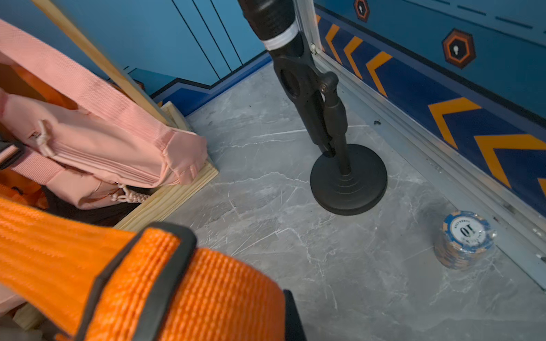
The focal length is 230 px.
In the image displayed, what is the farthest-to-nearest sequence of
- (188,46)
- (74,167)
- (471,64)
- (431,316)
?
(188,46)
(74,167)
(471,64)
(431,316)

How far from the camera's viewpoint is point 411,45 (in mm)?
347

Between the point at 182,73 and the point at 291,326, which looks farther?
the point at 182,73

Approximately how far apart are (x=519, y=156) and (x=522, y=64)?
0.109 meters

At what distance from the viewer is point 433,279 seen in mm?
257

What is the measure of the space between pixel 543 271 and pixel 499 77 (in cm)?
19.9

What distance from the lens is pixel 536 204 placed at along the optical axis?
11.16 inches

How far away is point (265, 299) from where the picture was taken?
0.219 feet

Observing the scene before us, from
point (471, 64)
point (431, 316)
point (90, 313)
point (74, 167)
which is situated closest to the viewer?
point (90, 313)

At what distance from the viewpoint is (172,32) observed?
1.748 feet

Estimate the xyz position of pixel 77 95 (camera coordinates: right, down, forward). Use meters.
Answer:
(-0.229, -0.082, 0.276)

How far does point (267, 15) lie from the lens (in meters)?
0.195

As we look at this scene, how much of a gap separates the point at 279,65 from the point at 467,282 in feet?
0.969

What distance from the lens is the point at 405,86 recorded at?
405 millimetres

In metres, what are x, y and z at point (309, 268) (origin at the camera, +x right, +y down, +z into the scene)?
(0.051, 0.125, 0.314)

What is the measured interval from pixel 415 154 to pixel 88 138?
51.3cm

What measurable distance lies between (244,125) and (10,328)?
0.487 metres

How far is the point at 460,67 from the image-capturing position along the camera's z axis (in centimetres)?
29.0

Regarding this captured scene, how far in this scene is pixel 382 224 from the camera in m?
0.307

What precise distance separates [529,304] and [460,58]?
0.863 feet

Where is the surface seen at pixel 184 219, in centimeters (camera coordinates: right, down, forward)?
(-16.8, 8.6, 44.2)

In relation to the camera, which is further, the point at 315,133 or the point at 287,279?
the point at 287,279
